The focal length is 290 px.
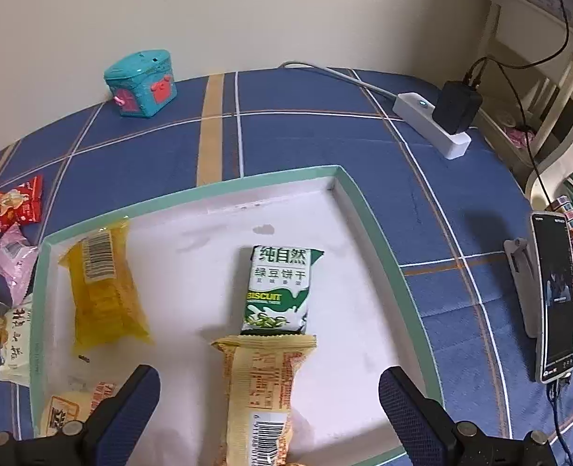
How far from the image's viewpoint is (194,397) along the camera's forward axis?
0.166 meters

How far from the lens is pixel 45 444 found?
0.132ft

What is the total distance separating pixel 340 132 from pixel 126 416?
1.115ft

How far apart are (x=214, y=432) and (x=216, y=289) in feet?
0.348

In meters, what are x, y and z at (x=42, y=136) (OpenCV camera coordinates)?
(-0.428, -0.203, 0.364)

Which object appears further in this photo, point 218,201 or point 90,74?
point 90,74

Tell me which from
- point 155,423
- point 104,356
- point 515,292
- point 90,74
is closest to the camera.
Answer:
point 155,423

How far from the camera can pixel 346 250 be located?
238 millimetres

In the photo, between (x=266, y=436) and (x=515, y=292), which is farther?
(x=515, y=292)

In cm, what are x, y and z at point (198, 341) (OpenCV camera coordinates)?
(-6.3, 7.6, 18.9)

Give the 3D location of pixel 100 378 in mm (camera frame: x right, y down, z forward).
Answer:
(-141, 104, 165)

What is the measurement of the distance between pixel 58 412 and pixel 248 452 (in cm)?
12.0

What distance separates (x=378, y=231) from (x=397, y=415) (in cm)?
15.4

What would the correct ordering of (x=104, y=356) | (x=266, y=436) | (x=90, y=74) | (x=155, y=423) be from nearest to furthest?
(x=266, y=436), (x=155, y=423), (x=104, y=356), (x=90, y=74)

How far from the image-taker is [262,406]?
0.431ft

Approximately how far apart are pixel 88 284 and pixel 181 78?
0.401 meters

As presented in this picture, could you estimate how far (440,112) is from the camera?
31.4 cm

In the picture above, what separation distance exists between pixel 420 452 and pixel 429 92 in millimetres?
555

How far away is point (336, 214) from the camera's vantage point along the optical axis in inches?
10.20

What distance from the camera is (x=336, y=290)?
217 millimetres

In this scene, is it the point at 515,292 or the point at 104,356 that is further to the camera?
the point at 515,292

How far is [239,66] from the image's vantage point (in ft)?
1.412

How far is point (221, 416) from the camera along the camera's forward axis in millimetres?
160
